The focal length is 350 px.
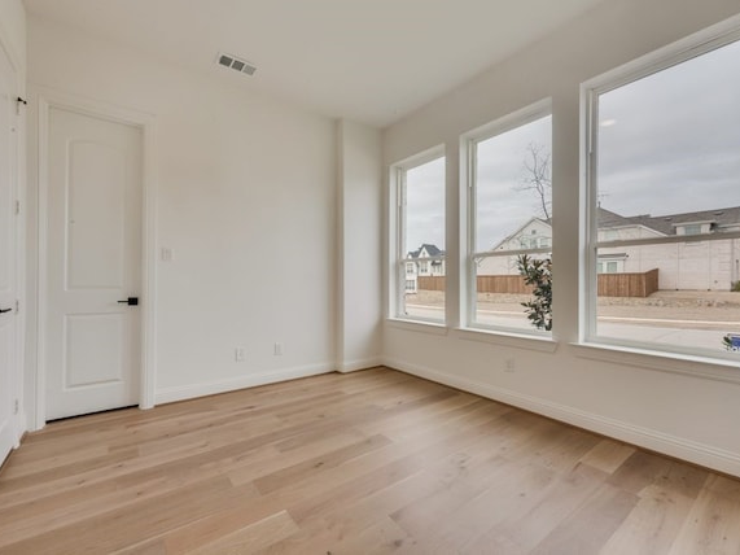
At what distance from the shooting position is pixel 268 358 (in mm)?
3668

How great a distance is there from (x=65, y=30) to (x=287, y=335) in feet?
10.1

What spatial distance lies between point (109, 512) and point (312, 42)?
330cm

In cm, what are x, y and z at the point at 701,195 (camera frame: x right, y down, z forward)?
(203, -51, 219)

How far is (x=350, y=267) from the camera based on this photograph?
4153 millimetres

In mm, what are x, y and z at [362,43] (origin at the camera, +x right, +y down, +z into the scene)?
(-64, -1887, 2844)

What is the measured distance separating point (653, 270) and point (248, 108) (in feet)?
12.1

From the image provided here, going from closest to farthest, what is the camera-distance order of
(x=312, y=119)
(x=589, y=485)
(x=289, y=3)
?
(x=589, y=485)
(x=289, y=3)
(x=312, y=119)

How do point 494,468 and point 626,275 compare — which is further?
point 626,275

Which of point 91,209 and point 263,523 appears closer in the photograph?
point 263,523

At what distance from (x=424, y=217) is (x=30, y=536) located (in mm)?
3819

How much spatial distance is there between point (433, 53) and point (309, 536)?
343 centimetres

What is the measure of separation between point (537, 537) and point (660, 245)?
198 centimetres

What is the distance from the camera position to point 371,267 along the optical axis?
4352 mm

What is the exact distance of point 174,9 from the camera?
2458 mm

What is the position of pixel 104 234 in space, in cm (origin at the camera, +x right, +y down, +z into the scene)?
(-215, -35, 282)

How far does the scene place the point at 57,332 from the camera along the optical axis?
8.66 ft

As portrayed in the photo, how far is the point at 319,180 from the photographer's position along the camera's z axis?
4035 millimetres

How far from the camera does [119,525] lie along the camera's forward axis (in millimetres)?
1558

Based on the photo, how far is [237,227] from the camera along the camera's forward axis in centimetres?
346

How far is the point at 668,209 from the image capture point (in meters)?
2.33

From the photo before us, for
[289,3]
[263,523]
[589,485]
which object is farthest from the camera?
[289,3]

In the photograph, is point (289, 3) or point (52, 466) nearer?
point (52, 466)
